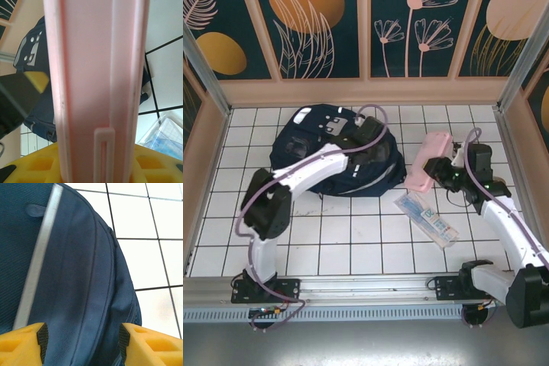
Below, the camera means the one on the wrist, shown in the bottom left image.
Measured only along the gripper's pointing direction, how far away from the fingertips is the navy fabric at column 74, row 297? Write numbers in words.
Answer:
Six centimetres
